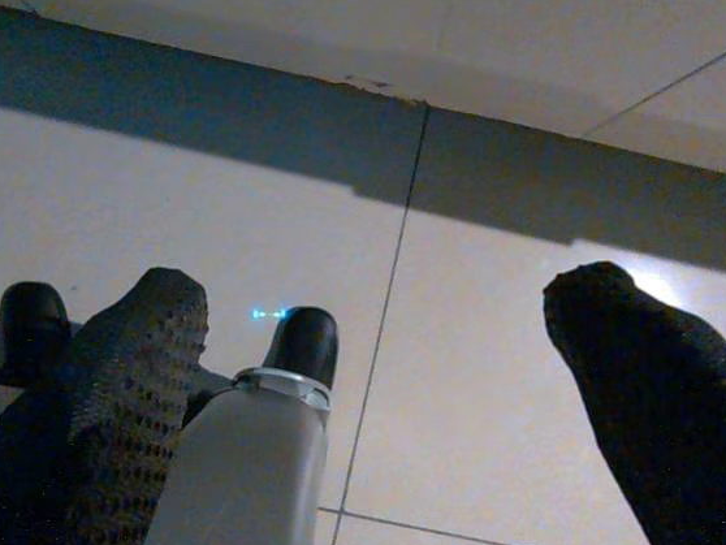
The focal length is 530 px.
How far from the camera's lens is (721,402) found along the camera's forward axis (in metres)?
0.06

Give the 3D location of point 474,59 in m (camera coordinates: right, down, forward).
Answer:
(0.096, -0.185, 0.444)

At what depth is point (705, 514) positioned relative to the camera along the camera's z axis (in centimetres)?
6.4

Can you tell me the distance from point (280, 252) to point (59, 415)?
0.56 m

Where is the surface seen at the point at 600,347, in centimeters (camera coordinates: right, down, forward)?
(3.8, 1.2, 8.5)

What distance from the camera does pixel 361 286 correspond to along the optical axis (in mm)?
623

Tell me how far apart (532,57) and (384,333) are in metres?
0.34

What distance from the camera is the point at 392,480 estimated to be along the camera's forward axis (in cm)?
61.7

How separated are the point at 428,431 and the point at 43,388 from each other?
23.35 inches

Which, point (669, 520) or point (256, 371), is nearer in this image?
point (669, 520)

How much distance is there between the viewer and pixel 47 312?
55.0 cm

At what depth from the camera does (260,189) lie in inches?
24.27

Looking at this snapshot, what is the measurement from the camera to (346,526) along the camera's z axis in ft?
2.03

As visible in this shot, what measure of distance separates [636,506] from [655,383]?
20 millimetres

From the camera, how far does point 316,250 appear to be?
621 mm

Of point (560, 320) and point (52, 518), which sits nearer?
point (52, 518)

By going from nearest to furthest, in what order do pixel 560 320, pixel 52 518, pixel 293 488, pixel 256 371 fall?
1. pixel 52 518
2. pixel 560 320
3. pixel 293 488
4. pixel 256 371

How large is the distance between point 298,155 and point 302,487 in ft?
1.58

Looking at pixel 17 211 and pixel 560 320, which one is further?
pixel 17 211

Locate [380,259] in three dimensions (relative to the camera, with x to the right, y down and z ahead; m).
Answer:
(0.021, -0.017, 0.624)

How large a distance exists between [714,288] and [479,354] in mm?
299

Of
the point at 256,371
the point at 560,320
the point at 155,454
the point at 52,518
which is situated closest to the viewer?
the point at 52,518

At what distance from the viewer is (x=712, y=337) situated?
7.2 centimetres
